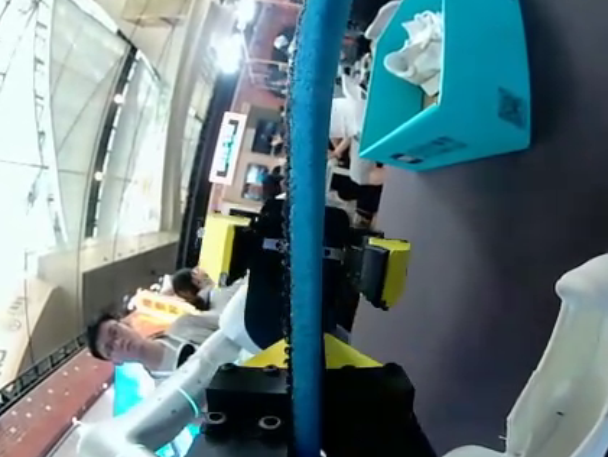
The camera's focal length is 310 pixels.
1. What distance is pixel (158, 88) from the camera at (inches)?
221.3 in.
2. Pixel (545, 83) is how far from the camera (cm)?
The depth is 25.3 cm.
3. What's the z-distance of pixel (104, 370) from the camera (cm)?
I'd say 296.5 cm.
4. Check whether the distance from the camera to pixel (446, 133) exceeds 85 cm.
No.
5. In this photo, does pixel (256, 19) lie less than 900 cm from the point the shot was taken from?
Yes.
